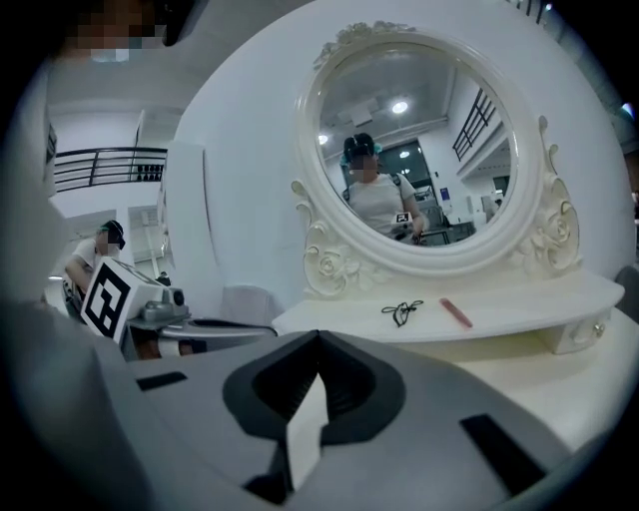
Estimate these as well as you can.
How far is point x=207, y=151 located from point x=346, y=176? Report lengths in meters.

Measured in 3D, the distance from point x=207, y=151 to point x=346, y=176 is 1.048 m.

In terms of depth, which comes first from the camera: point x=327, y=122 or point x=263, y=259?

Of point x=327, y=122 and point x=263, y=259, the camera is closer to point x=327, y=122.

Measure how much further back point x=346, y=176 is relative to point x=450, y=207. Report lengths in meters.

From the camera, point x=346, y=176 is more distant than point x=450, y=207 by 0.088 m.

For point x=327, y=248 and point x=207, y=151, which is farther from the camera?

Seen from the camera, of point x=327, y=248 and point x=207, y=151 the further one is point x=207, y=151.

Give the depth of point x=224, y=218 relative to the camera. Report lengths in meters.

Measured from the camera, point x=224, y=218 is 0.685 m away.

